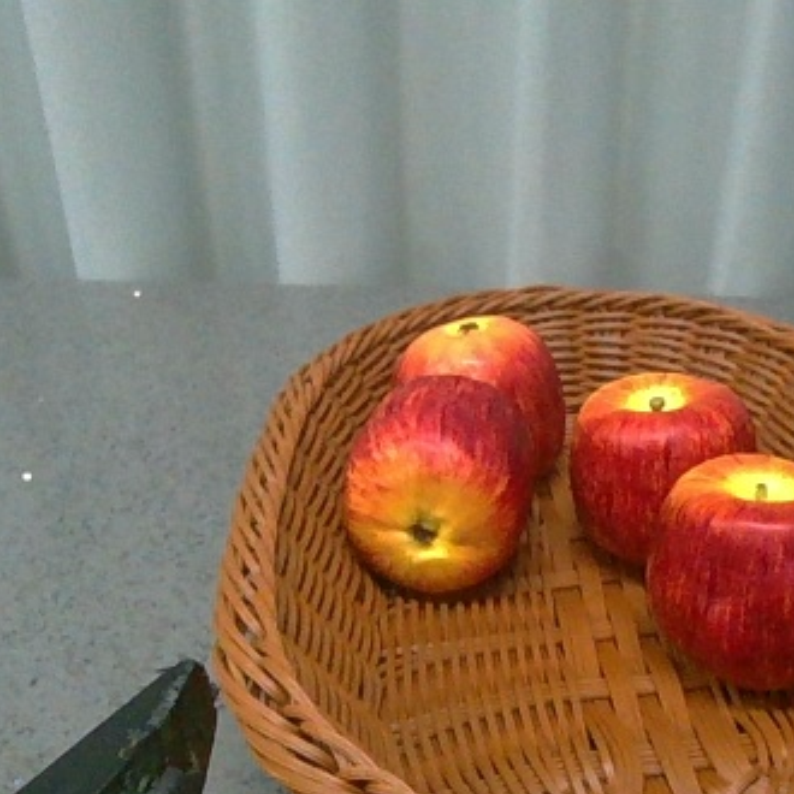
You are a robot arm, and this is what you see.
the apples left or right of hand: right
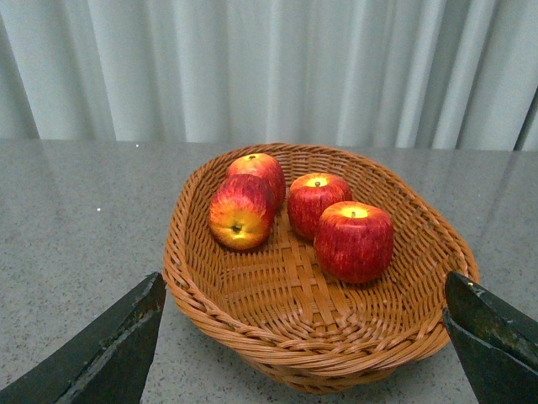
the apples left or right of hand: right
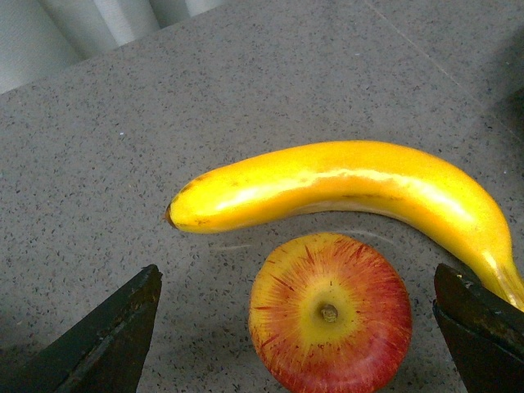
the red apple located at x=331, y=312 left or right of hand: right
